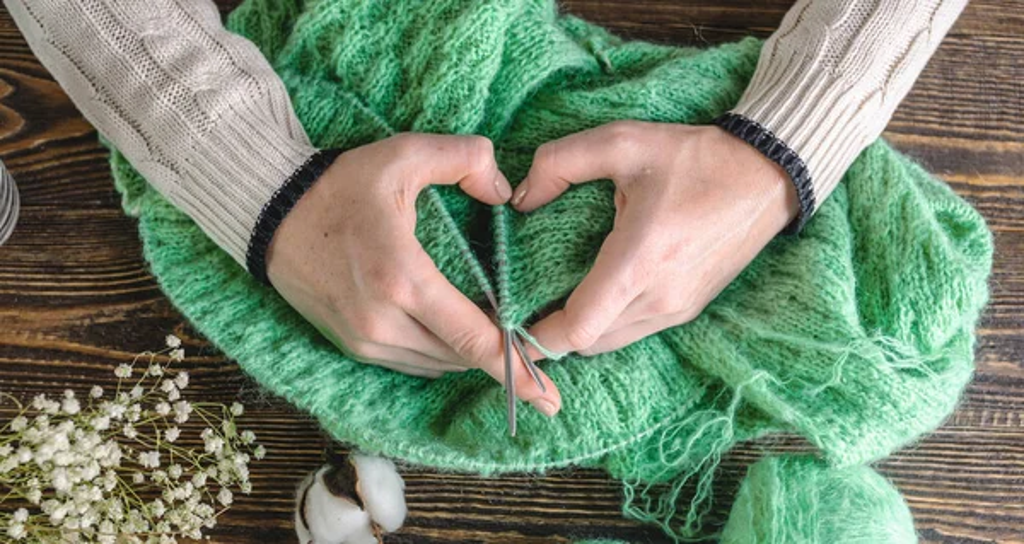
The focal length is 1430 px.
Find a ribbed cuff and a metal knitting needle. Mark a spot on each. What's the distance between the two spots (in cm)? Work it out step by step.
Ribbed cuff: pixel (284, 208), depth ≈ 80.4 cm
Metal knitting needle: pixel (509, 384), depth ≈ 77.9 cm
Offset in the image plane ≈ 16.0 cm
Depth offset = 80.4 − 77.9 = 2.5 cm
Total distance = √(offset in the image plane² + depth offset²) = √(16.0² + 2.5²) = 16.2 cm
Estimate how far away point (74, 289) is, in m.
0.907
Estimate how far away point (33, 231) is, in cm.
91.8
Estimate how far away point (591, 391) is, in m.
0.816
